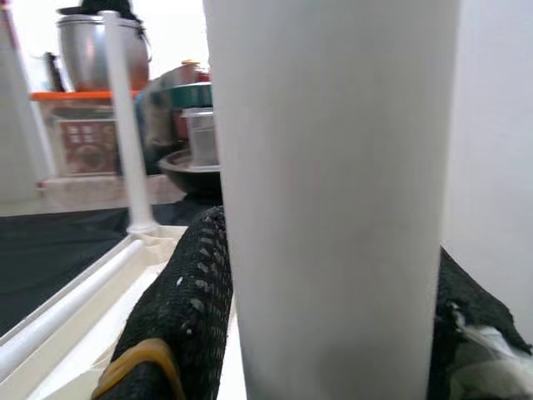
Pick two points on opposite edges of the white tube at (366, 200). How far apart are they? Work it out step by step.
Physical size ≈ 3.8 cm
Edge pixels: (224, 200), (443, 200)
Size in the image = 443 - 224 = 219 px
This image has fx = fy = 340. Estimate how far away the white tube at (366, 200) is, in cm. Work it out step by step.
Distance from the camera = focal length × physical size / size in the image = 340 × 3.8 / 219 = 5.9 cm
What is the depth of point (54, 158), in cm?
109.8
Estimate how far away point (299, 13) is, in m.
0.048
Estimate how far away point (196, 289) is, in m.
0.063
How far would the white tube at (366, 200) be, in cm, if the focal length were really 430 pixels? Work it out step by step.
Distance from the camera = focal length × physical size / size in the image = 430 × 3.8 / 219 = 7.5 cm
